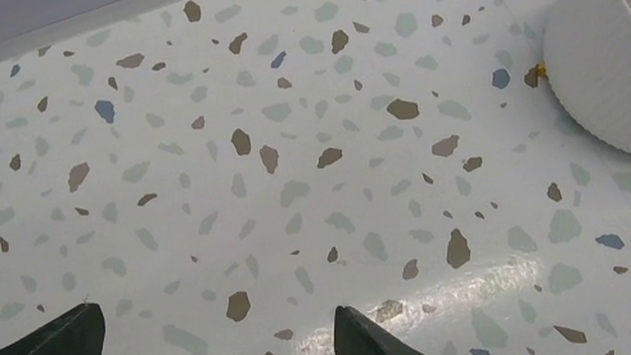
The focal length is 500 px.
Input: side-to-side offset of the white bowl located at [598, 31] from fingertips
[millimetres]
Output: 198 millimetres to the right
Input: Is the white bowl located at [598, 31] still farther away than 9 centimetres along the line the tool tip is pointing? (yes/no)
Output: yes
